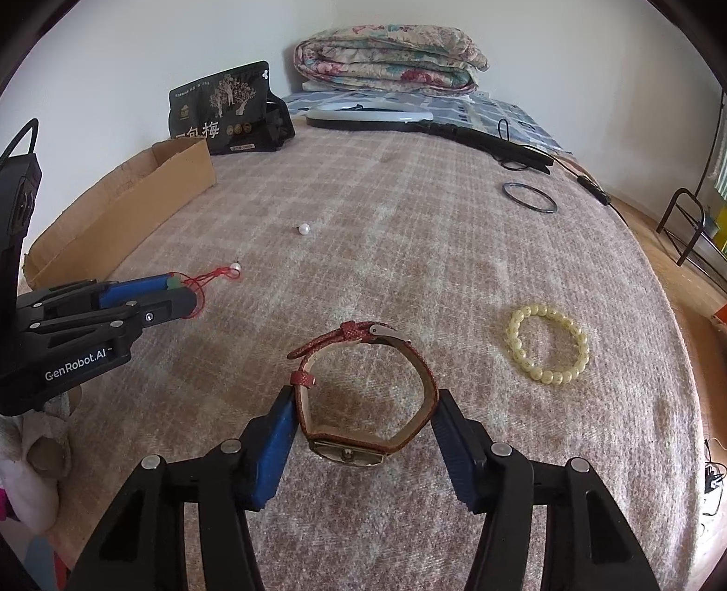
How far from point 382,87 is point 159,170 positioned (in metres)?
1.02

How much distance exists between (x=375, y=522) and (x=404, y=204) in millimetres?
242

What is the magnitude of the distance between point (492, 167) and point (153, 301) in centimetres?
40.3

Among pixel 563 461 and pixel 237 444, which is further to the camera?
pixel 563 461

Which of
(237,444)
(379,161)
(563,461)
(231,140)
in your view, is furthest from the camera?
(231,140)

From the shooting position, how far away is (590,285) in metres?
0.19

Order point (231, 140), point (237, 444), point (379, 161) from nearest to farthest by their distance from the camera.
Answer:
point (237, 444), point (379, 161), point (231, 140)

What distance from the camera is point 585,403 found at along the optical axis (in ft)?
0.40

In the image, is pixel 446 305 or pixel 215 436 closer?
pixel 215 436

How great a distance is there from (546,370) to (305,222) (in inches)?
8.27

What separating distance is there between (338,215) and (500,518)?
0.23 metres

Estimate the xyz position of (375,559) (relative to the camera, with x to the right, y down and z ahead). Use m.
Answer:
(0.005, 0.110, 0.081)

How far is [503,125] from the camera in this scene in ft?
2.11

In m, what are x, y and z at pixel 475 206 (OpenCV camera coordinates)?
(0.108, -0.087, 0.254)

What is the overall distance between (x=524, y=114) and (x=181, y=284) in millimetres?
1357

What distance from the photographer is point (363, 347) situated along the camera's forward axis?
0.508ft

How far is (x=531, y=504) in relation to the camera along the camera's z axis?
0.05m

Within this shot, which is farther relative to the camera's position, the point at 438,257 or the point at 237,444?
the point at 438,257

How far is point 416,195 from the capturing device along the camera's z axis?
0.27 metres

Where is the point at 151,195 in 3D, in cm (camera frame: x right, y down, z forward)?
(-21.8, -10.9, 22.4)

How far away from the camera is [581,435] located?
0.361 feet

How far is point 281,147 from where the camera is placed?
0.38m

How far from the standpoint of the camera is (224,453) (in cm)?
6.8
